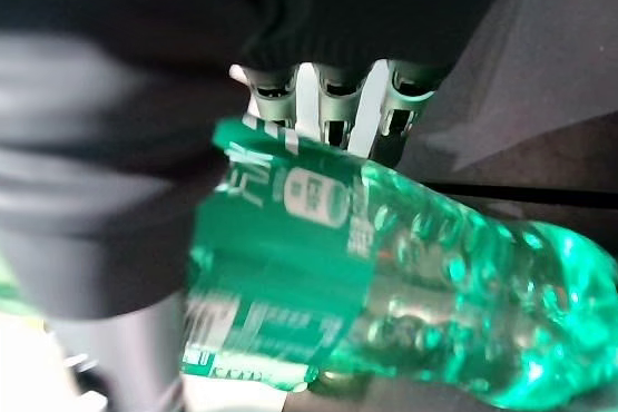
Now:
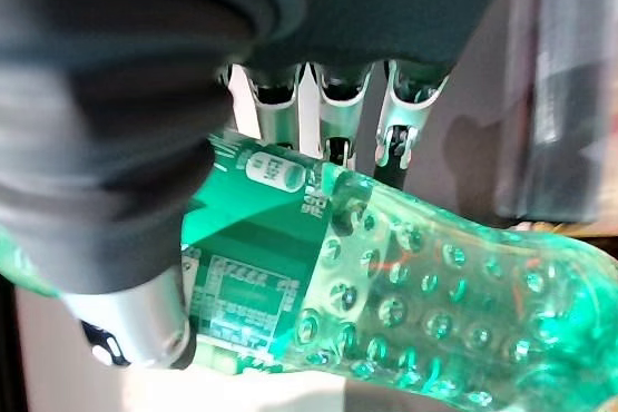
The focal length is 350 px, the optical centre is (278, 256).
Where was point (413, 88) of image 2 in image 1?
on the gripper
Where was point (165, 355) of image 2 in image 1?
on the gripper
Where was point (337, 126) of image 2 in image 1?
moved
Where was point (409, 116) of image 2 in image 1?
moved
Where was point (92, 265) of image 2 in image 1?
on the gripper
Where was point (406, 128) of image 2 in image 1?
moved
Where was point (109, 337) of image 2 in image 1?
on the gripper
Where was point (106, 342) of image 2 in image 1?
on the gripper
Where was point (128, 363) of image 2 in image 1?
on the gripper
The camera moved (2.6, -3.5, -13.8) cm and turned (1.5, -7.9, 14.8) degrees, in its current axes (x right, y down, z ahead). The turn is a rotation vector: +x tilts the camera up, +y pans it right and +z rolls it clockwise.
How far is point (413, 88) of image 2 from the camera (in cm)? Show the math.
Same point in image 1: it moves with the camera, so can't triangulate
Depth by eye ≈ 12.0 cm
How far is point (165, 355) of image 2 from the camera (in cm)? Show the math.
Same point in image 1: it moves with the camera, so can't triangulate
Depth by eye ≈ 9.5 cm
